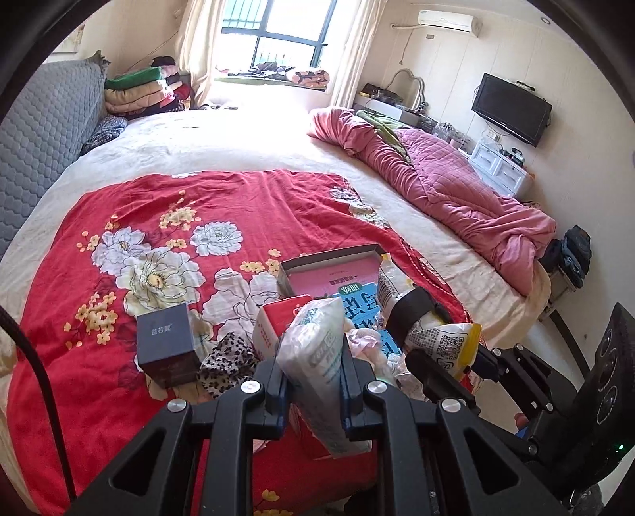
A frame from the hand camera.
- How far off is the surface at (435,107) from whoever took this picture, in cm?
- Roughly 207 centimetres
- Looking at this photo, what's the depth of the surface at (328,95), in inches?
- Roughly 98 inches
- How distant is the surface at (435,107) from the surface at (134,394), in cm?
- Roughly 326 centimetres
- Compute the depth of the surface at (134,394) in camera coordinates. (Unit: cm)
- Roughly 22 centimetres
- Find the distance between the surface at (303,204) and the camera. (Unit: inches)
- Roughly 23 inches
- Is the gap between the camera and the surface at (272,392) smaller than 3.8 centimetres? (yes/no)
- No
